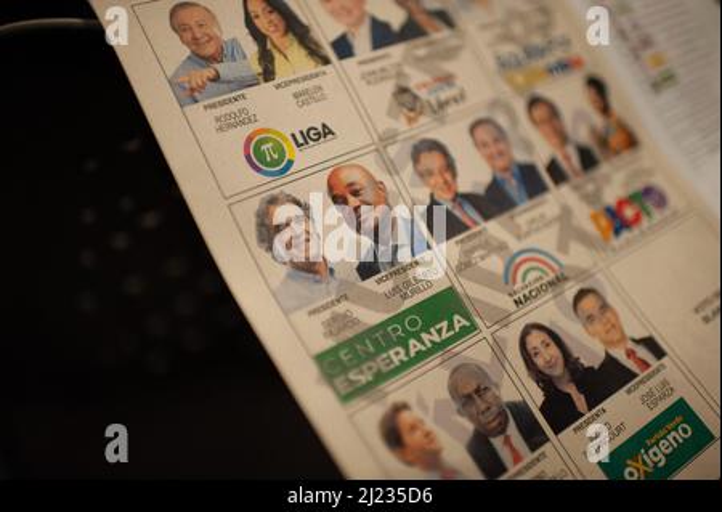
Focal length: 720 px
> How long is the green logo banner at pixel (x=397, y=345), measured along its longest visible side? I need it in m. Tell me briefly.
0.04 m end to end.
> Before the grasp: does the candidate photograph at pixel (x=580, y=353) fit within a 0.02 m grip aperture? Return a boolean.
false
